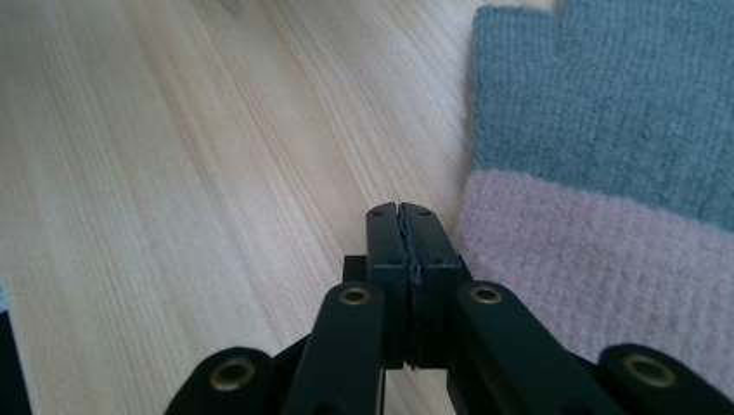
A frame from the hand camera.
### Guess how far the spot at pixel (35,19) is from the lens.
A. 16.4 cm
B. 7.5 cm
A

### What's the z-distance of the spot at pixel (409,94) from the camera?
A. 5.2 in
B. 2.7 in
A

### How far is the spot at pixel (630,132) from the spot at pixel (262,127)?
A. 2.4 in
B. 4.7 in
B

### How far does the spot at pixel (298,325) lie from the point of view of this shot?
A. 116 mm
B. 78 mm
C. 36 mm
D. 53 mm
A

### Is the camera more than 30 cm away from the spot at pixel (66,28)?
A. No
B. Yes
A

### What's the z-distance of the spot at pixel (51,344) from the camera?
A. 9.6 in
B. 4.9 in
B

